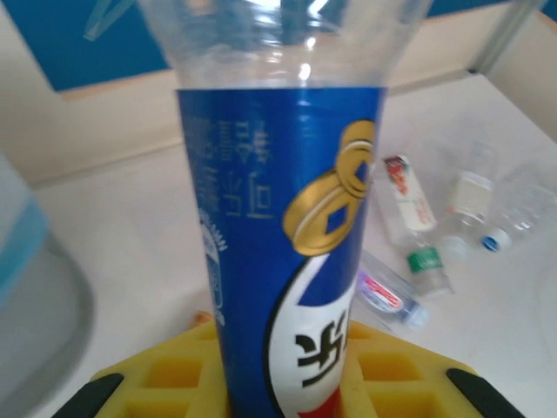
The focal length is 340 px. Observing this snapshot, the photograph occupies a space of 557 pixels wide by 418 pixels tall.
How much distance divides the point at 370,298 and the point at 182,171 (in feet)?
1.086

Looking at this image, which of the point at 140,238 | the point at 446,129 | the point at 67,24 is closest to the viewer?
the point at 67,24

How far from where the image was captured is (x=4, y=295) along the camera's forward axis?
0.210 m

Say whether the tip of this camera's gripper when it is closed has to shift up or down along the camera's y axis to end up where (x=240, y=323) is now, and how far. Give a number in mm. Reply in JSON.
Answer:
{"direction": "up", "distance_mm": 17}

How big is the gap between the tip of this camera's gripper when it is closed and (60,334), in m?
0.339

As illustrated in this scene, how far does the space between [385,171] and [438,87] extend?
27.1 cm

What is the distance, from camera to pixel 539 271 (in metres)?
0.490

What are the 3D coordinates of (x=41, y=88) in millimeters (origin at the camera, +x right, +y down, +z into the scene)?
(-286, -144, 407)

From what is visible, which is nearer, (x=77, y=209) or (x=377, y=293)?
(x=377, y=293)

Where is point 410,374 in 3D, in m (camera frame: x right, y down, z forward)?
(0.025, 0.031, 0.064)

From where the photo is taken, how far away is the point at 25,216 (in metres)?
0.236

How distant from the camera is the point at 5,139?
440 mm

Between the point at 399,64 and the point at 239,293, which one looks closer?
the point at 239,293

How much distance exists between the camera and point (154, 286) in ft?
1.420

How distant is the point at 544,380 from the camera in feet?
1.353

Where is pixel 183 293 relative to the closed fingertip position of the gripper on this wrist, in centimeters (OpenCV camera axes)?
(-12.3, 7.3, 33.8)

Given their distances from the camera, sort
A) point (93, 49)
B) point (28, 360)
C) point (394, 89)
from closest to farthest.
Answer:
1. point (28, 360)
2. point (93, 49)
3. point (394, 89)

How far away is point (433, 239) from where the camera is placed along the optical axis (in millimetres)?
454

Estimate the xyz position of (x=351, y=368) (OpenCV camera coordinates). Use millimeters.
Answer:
(14, 30, 64)

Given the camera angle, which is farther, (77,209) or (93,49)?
(77,209)

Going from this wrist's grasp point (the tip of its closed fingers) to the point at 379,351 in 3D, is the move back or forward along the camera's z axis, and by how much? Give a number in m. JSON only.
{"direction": "back", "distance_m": 0.023}

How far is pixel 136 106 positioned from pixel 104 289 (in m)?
0.254

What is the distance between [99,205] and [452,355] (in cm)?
51.2

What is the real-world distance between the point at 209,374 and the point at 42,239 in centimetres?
24.6

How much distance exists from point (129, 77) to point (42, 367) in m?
0.348

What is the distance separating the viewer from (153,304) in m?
0.422

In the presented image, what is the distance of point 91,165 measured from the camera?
1.742ft
